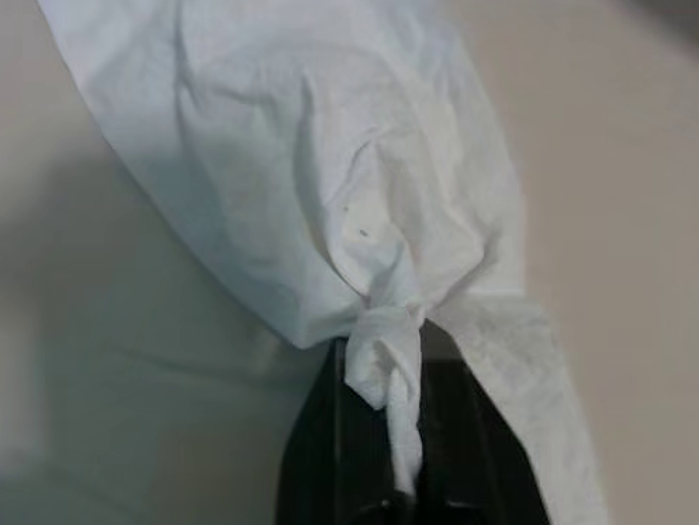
- Give an estimate of the distance between pixel (113, 31) and the tissue at pixel (297, 163). Tell me briefly.
- About 2.4 inches, straight-line.
- Please estimate how far pixel (348, 408) lies from pixel (201, 111). Tell me briefly.
- Roughly 2.9 inches in a straight line.
- Work out whether the tissue at pixel (297, 163) or pixel (348, 408) is the more distant one. Answer in a sentence.
- I'd go with the tissue at pixel (297, 163).
- Camera-to-pixel (450, 408) range? Tell me briefly.
- 2.8 inches from the camera.
- Can you tell how much farther the camera is from pixel (113, 31) than from pixel (501, 282)? Answer in a sentence.
- My estimate is 0.8 inches.
